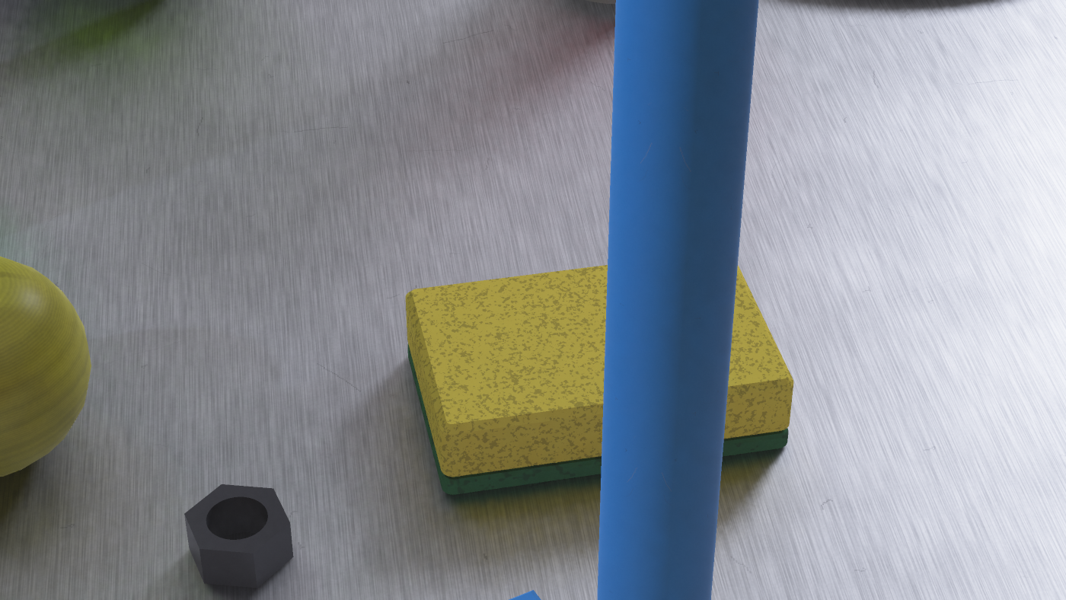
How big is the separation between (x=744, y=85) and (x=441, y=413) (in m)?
0.25

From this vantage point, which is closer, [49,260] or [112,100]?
[49,260]

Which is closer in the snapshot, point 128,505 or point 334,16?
point 128,505

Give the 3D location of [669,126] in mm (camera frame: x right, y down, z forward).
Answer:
(23, -30, 352)

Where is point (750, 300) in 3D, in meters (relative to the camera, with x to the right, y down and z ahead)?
(0.066, 0.000, 0.621)

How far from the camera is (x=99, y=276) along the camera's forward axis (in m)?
0.67

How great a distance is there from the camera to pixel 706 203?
0.36 meters

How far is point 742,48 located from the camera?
34.7 cm

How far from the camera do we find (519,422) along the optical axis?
22.81 inches

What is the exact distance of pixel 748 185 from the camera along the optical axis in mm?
715

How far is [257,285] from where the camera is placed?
670 millimetres

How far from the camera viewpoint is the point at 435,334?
608 mm

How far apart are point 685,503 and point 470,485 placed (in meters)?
0.19

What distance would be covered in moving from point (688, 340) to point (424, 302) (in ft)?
0.81

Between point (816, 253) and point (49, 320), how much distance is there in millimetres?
255

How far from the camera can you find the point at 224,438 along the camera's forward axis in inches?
24.03

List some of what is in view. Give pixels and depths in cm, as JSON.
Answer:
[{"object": "nut", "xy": [237, 518], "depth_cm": 57.6}]

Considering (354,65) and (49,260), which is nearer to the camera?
(49,260)
